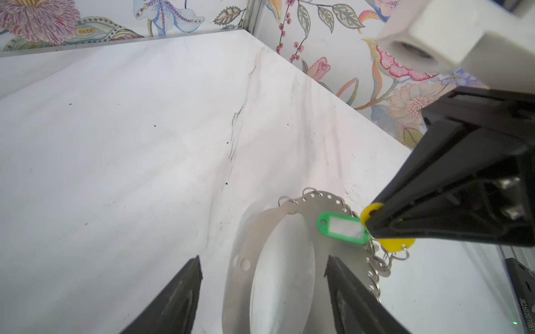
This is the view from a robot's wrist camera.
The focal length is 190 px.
> If the yellow tag seen at (393,245) were pushed farther away from the gripper in the camera view, which side of the gripper would it end up on, right or left? Format: JSON
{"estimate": "right"}
> Swiping the green tag seen at (338,226) away from the gripper: left or right, from the camera's view? Format: JSON
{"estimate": "right"}
> If the robot turned its wrist camera as little as possible so that the yellow tag seen at (393,245) just slipped out of view, would it turn right or left? Format: JSON
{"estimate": "left"}
